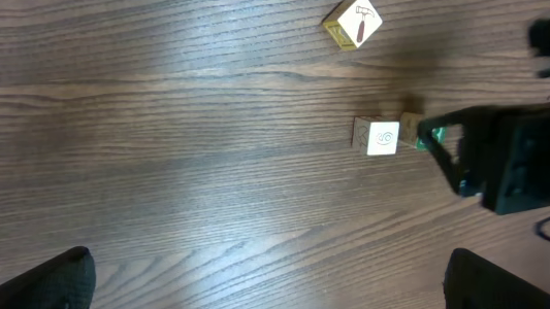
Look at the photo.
- Describe the move, relative to the hand, that would put the fingertips at the block near x=353, y=22.
(A) left by 71 mm, up by 45 mm, forward by 212 mm
(B) left by 71 mm, down by 45 mm, forward by 212 mm
(C) right by 71 mm, up by 45 mm, forward by 212 mm
(D) right by 71 mm, down by 45 mm, forward by 212 mm
- (C)
